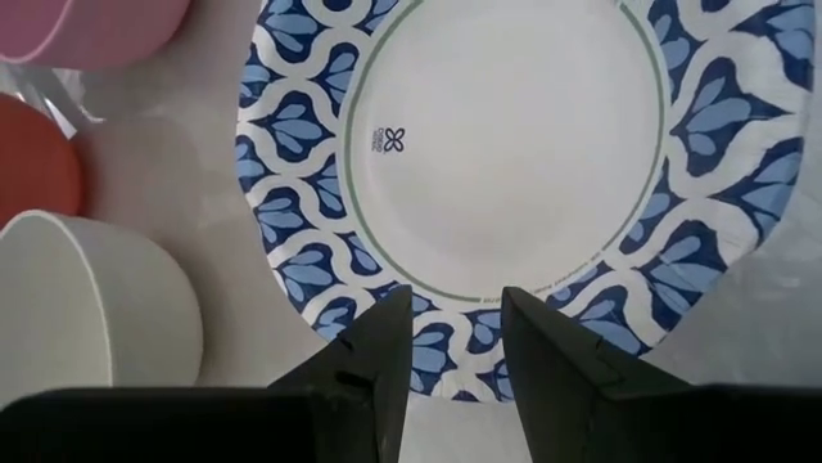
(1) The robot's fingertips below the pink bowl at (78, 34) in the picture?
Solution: Yes
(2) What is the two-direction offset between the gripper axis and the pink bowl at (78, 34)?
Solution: Left by 18.3 cm and up by 7.7 cm
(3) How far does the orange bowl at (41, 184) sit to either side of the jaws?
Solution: Left by 27.5 cm
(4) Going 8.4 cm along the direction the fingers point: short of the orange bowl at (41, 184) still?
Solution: Yes
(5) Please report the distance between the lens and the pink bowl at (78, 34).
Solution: 20.8 cm
